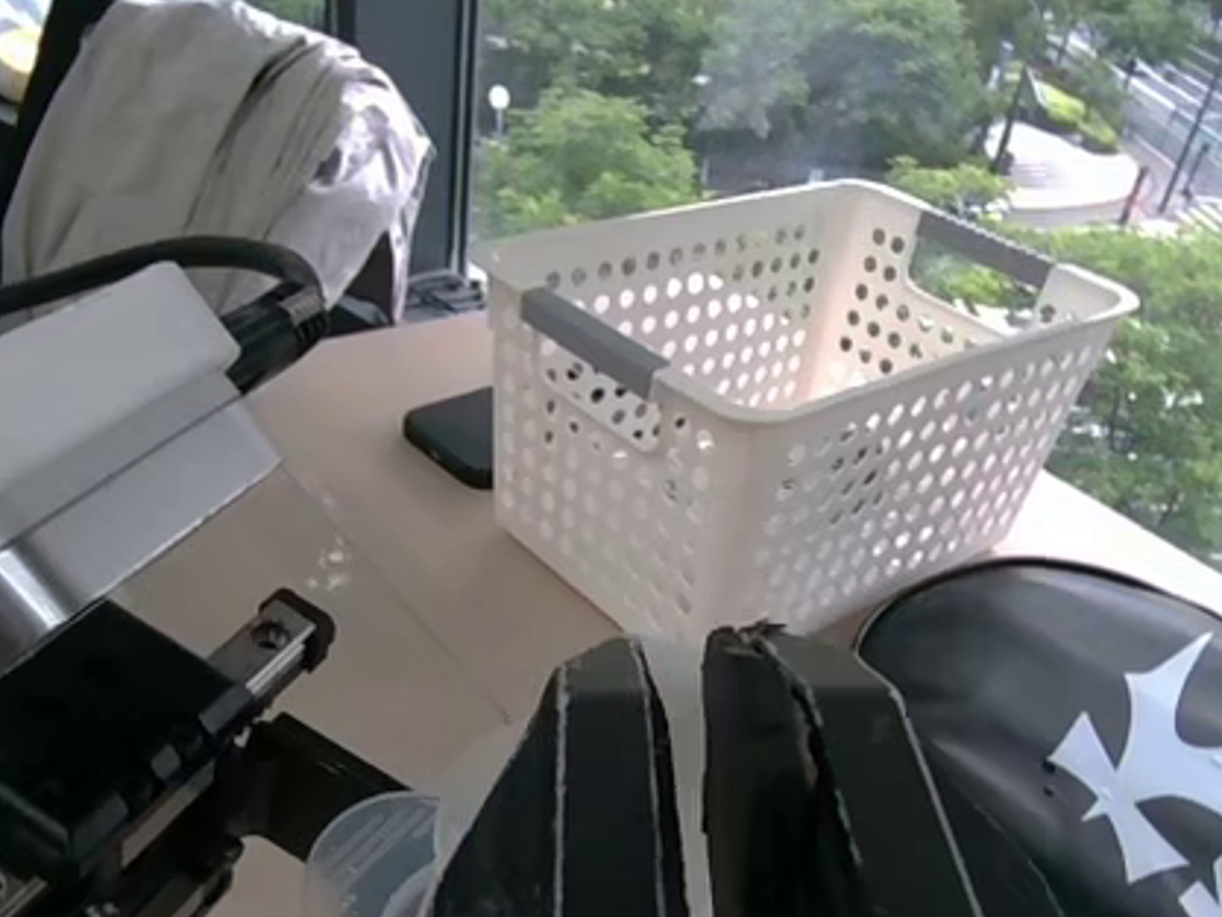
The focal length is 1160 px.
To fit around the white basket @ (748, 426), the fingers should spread 24.4 cm.
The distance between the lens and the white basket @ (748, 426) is 36.7 cm.
